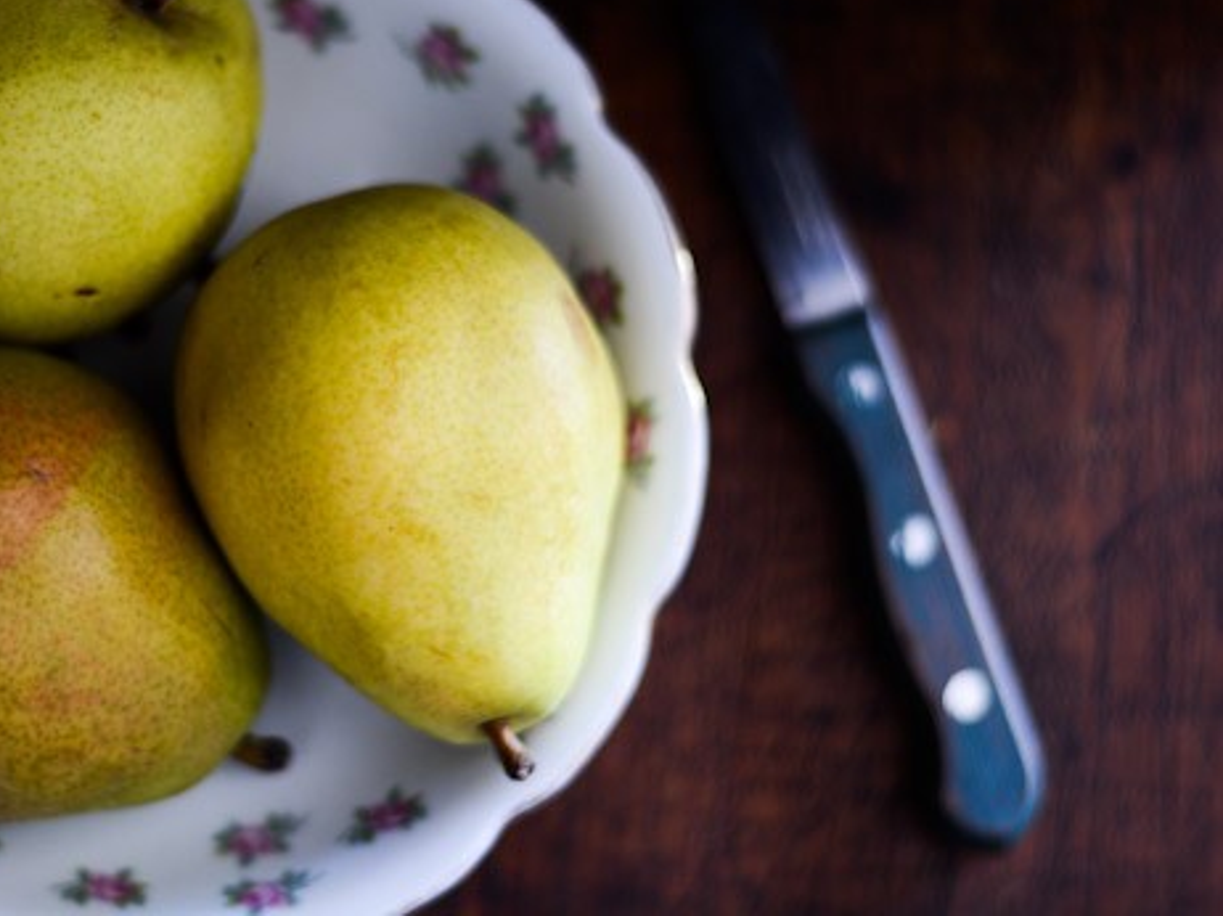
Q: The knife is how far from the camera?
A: approximately 542 mm
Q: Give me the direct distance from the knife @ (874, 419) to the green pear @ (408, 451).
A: approximately 134 mm
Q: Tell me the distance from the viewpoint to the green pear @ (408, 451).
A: approximately 449 mm
